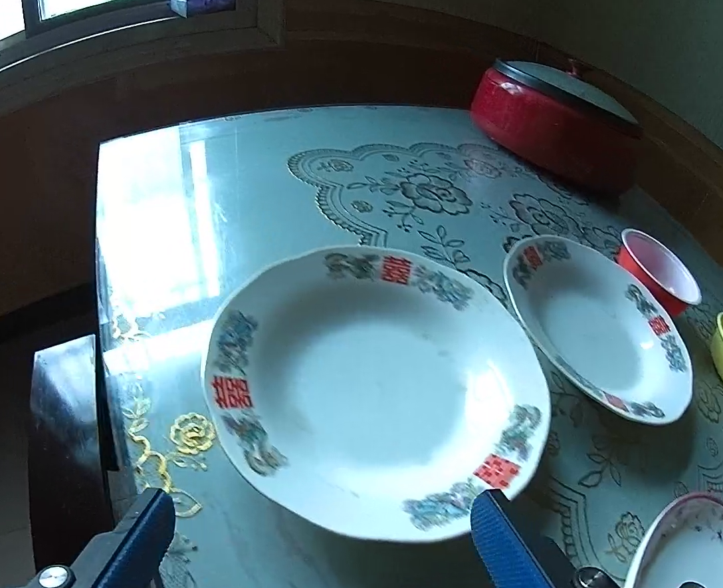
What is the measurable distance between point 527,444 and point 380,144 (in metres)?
0.46

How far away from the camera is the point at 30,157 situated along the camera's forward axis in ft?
2.78

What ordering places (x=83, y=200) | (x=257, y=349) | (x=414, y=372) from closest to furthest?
(x=257, y=349) → (x=414, y=372) → (x=83, y=200)

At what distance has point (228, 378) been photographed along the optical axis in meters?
0.21

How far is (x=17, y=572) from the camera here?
57.8 cm

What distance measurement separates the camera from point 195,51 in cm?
94.6

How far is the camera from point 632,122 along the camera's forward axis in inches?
20.73

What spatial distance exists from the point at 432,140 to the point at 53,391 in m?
0.76

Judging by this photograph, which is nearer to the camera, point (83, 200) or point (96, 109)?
point (96, 109)

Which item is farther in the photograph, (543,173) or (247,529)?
(543,173)

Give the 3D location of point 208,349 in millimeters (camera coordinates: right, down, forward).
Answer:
(-84, 29, 212)

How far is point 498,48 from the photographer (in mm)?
1389

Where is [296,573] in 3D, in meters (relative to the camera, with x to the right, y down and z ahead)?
(-0.030, 0.137, 0.167)

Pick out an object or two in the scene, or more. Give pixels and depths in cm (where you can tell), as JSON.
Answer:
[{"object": "white plate", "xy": [379, 392], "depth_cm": 24.3}, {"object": "red lidded pot", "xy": [557, 119], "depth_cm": 53.3}, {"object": "red bowl", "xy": [657, 272]}]

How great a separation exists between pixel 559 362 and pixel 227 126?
533 millimetres

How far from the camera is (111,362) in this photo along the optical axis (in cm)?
23.9

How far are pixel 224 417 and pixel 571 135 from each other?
0.61 meters

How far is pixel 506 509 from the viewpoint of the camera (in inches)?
3.30
